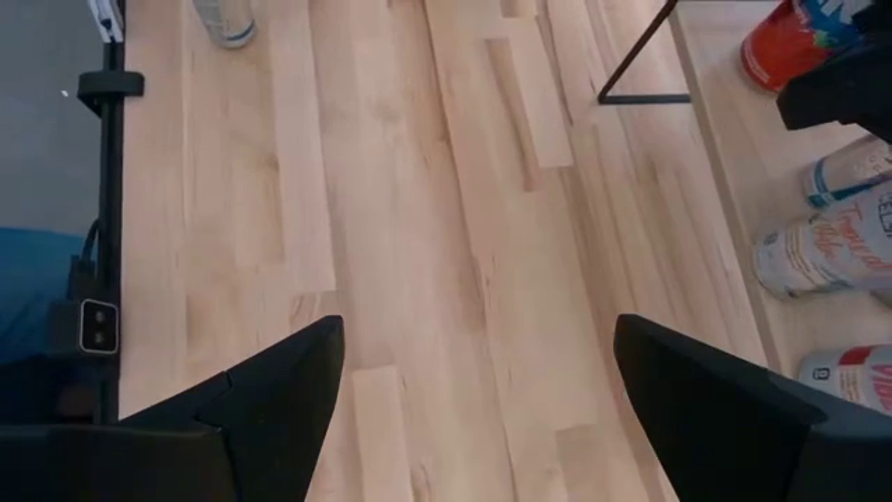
The gripper is lined up with the white can @ (x=850, y=374) once it moves 24.0 cm right and 10.9 cm down.
The fingertips would draw level with the white can @ (x=850, y=374) after a forward move of 13.5 cm.
